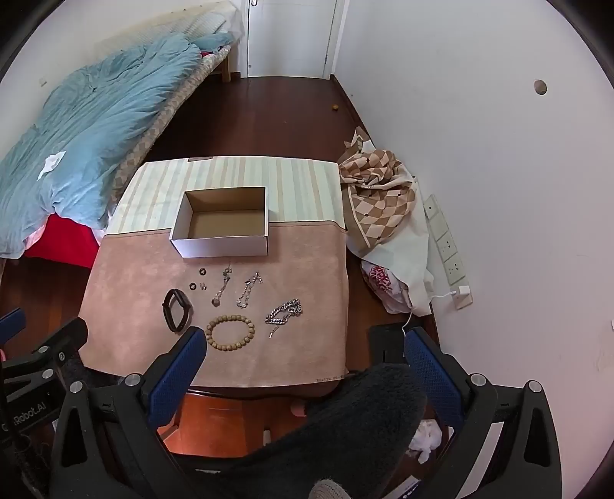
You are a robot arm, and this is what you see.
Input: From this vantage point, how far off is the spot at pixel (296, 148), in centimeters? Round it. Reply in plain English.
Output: The spot at pixel (296, 148) has a depth from the camera of 131 cm.
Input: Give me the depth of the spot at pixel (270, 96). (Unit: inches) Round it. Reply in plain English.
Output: In camera coordinates, the spot at pixel (270, 96) has a depth of 65 in.
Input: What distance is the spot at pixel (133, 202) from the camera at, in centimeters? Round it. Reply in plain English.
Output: The spot at pixel (133, 202) lies at roughly 48 cm from the camera.
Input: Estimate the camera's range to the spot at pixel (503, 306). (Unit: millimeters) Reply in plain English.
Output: Relative to the camera, the spot at pixel (503, 306) sits at a depth of 480 mm.
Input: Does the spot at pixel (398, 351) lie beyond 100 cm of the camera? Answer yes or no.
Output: No.
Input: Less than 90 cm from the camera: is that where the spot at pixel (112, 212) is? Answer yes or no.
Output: Yes.
